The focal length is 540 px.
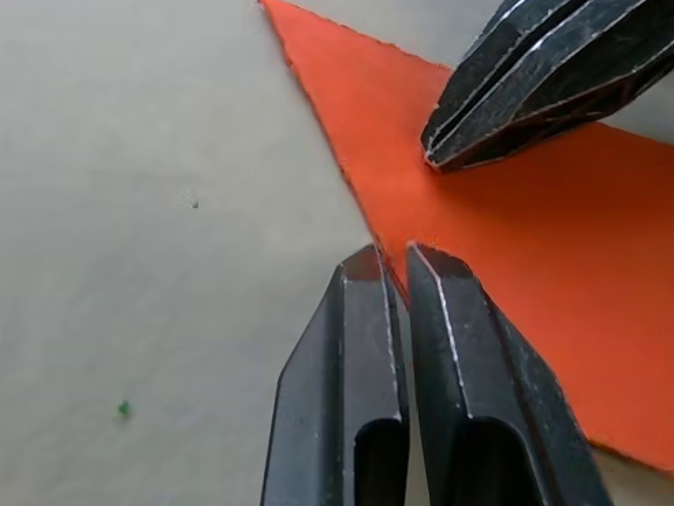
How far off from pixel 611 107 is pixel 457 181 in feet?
0.111

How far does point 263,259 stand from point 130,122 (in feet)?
0.140

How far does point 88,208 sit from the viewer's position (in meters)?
0.104

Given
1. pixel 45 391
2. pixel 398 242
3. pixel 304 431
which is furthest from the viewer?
pixel 398 242

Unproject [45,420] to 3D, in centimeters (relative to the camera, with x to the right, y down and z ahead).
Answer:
(-4.6, 2.6, 8.7)

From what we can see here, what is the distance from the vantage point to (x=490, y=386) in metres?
0.064

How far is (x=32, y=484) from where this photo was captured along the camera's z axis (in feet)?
0.271

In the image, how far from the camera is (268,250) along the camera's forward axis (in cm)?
10.5

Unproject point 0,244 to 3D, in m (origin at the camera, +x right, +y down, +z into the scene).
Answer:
(-0.061, -0.002, 0.099)

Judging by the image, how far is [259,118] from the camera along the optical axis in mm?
117

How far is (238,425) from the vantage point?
9.0 centimetres

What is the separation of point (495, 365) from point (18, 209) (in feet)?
0.296

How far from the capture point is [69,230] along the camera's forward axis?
0.334 ft

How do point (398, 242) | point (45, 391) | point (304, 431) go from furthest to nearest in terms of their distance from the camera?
1. point (398, 242)
2. point (45, 391)
3. point (304, 431)

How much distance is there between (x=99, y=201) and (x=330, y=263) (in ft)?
0.153

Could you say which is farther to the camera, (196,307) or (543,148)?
(543,148)

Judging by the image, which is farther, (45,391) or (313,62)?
(313,62)

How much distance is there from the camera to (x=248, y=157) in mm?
113

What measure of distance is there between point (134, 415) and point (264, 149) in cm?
5.7

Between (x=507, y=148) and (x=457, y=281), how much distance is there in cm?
4.5

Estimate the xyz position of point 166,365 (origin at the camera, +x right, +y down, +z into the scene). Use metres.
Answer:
(-0.029, 0.019, 0.093)

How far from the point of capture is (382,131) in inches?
4.69

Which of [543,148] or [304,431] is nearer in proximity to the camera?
[304,431]
